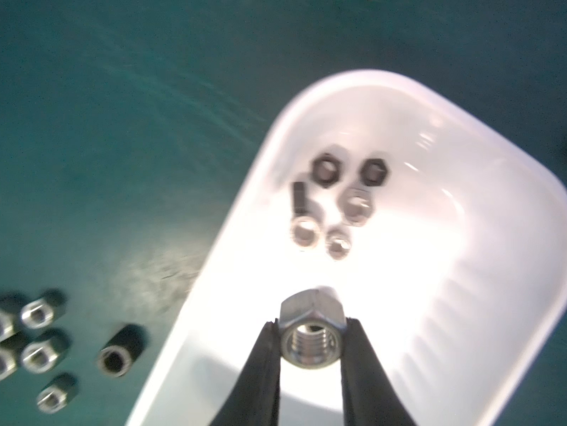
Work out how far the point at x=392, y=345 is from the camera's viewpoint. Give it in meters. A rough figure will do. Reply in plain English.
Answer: The depth is 0.18 metres.
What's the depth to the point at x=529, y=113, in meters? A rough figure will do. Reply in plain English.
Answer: Approximately 0.16 metres.
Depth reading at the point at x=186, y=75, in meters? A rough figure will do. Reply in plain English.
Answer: 0.17 metres from the camera.
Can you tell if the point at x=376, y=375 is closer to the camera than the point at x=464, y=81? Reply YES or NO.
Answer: YES
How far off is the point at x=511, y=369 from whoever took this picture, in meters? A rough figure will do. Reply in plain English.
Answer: I'd say 0.13 metres.
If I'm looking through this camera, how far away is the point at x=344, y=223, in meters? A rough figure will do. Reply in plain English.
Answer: 0.17 metres or so.
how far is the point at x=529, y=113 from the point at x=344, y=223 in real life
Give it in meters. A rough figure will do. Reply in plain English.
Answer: Approximately 0.15 metres.
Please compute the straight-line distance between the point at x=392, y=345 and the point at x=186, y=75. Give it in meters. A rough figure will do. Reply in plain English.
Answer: Roughly 0.24 metres.
